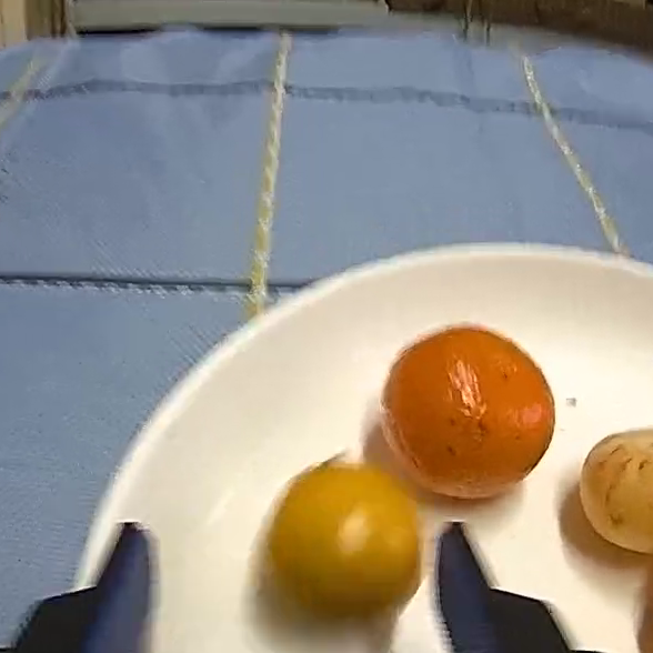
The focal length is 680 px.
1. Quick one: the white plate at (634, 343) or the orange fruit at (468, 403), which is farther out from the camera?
white plate
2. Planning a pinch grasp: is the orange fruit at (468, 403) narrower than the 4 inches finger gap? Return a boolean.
True
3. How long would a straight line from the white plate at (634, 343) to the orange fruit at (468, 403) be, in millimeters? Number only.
93
